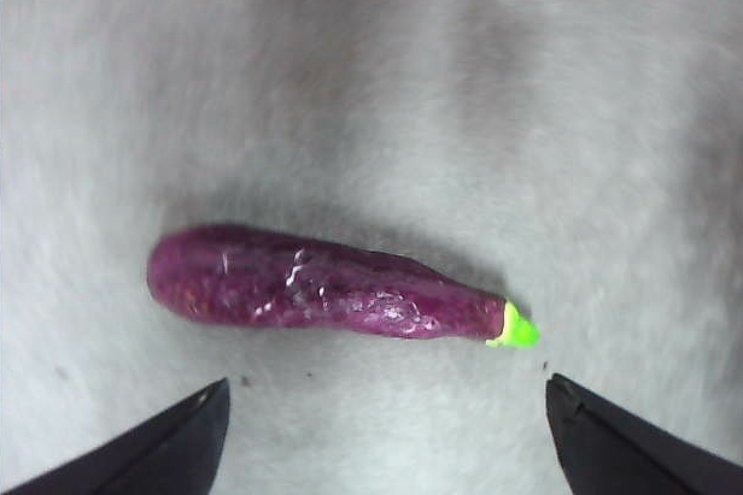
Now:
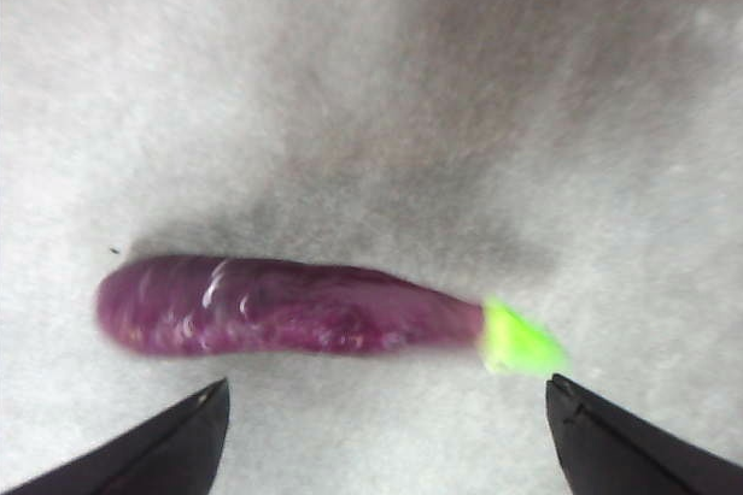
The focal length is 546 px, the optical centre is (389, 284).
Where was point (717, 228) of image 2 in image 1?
[588, 171]
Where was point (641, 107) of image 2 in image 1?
[485, 93]
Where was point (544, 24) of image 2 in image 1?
[378, 51]
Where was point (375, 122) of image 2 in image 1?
[263, 180]
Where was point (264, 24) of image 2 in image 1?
[134, 130]
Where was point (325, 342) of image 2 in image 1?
moved
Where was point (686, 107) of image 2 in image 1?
[523, 80]
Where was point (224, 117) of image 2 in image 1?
[126, 221]
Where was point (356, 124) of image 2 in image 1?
[246, 188]
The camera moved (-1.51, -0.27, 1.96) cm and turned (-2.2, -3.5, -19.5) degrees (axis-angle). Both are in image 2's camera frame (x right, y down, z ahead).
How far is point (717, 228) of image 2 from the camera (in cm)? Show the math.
Same point in image 1: (588, 171)
Lens distortion: small
Without the rotation = (588, 171) rotated by (2.2, 3.5, 19.5) degrees = (659, 227)
Disparity in x = 659 - 717 = -58 px
Pixels from centre = 659 - 389 = 270 px
Depth = (focal length * move right - pixels from centre * move ahead) / disparity = (546 * (-1.51) - 270 * 1.96) / (-58) = (-824.46 - 529.2) / (-58) = -1353.66 / (-58) = 23.3 cm
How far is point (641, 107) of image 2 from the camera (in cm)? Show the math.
Same point in image 1: (485, 93)
Lens distortion: small
Without the rotation = (485, 93) rotated by (2.2, 3.5, 19.5) degrees = (585, 116)
Disparity in x = 585 - 641 = -56 px
Pixels from centre = 585 - 389 = 196 px
Depth = (focal length * move right - pixels from centre * move ahead) / disparity = (546 * (-1.51) - 196 * 1.96) / (-56) = (-824.46 - 384.16) / (-56) = -1208.62 / (-56) = 21.6 cm
